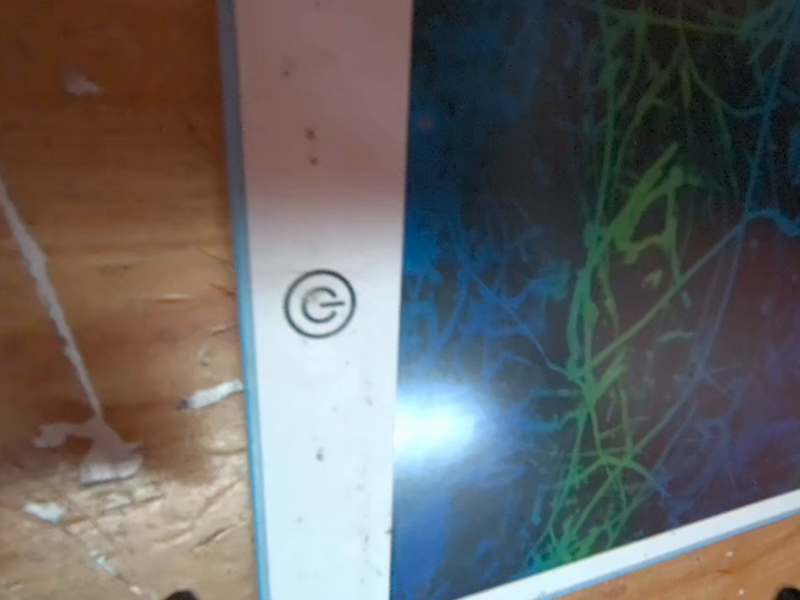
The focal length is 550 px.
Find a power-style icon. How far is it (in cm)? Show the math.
Location: (321, 307)
Opposite edges: (284, 304), (355, 304)
Apparent size = 355 - 284 = 71 px
True size: about 1.3 cm
Distance = focal length * true size / apparent size = 550 * 1.3 / 71 = 10.1 cm
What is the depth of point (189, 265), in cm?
9.4
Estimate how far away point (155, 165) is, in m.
0.09
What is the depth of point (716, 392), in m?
0.16
